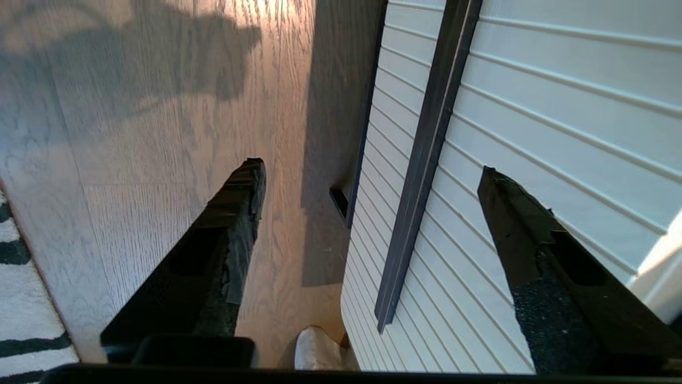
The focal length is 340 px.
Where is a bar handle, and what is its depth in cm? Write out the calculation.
Position in the image: (426, 160)
Endpoints: (409, 161), (436, 168)
Size in pixels = sqrt((436 - 409)**2 + (168 - 161)**2) = 28 px
Real size ~ 2.4 cm
Distance = focal length * real size / size in pixels = 340 * 2.4 / 28 = 29.1 cm
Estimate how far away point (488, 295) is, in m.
0.230
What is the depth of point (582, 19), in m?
0.161
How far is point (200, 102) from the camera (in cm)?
47.3
